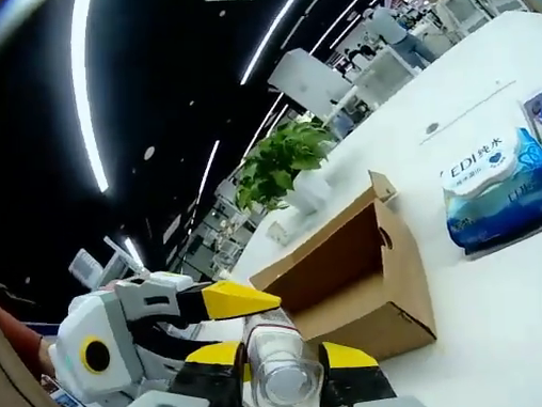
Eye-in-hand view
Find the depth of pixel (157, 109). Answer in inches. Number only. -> 103.9
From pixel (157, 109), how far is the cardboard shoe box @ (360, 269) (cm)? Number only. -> 321.3
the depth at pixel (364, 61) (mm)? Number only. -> 4149
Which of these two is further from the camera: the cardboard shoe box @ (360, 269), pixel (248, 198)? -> pixel (248, 198)
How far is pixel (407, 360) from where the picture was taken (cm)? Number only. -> 15.1
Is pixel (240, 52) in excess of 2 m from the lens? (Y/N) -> Y.
